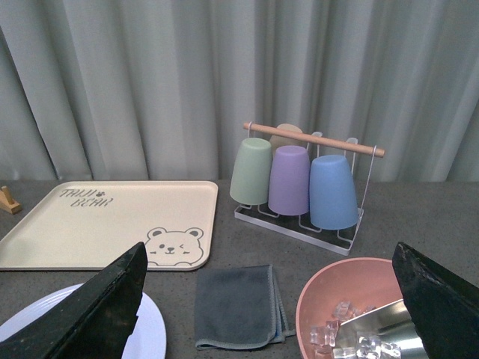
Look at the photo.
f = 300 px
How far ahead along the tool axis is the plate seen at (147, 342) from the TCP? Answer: 0.138 meters
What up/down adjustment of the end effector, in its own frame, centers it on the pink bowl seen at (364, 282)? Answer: 0.229 meters down
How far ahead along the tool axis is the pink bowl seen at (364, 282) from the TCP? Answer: 0.189 meters
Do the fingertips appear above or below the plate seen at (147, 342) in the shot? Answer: Above
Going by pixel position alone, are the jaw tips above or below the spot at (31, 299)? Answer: Above
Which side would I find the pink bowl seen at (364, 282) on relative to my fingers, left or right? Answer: Right
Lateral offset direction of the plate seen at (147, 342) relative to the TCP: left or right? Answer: Left
